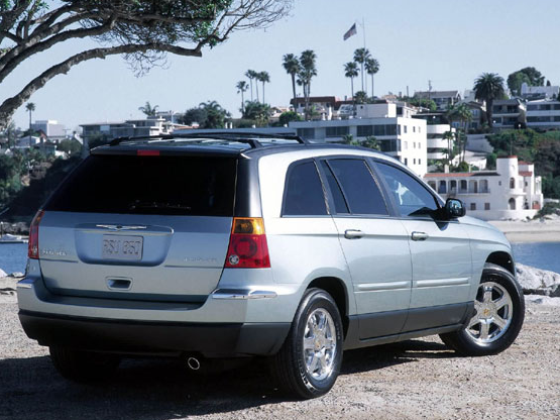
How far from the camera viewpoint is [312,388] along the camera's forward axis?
6927 mm

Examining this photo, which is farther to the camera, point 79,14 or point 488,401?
point 79,14

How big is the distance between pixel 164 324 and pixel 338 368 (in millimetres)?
1440

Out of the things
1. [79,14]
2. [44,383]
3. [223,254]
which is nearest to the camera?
[223,254]

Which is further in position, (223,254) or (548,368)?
(548,368)

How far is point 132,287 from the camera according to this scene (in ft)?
21.4

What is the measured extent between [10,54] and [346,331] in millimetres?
14581

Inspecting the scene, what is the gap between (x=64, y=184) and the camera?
23.4 ft

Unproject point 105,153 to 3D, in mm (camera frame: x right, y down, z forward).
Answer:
(-1198, -384, 7096)

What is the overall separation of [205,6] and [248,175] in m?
14.6

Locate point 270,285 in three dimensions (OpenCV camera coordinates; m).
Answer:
(-0.06, 0.47, 6.52)

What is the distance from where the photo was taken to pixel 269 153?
274 inches

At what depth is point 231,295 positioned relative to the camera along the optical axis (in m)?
6.36

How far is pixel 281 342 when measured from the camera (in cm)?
662

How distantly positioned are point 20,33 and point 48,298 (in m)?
14.6

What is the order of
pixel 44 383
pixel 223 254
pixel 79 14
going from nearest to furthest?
pixel 223 254 < pixel 44 383 < pixel 79 14

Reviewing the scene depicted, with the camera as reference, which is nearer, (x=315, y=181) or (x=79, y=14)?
(x=315, y=181)

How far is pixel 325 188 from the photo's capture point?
735 centimetres

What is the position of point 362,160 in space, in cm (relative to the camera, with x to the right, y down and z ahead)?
(64, -38, 796)

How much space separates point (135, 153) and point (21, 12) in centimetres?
1388

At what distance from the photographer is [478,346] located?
9054mm

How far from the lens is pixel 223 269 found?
252 inches

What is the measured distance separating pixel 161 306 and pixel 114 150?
124 cm
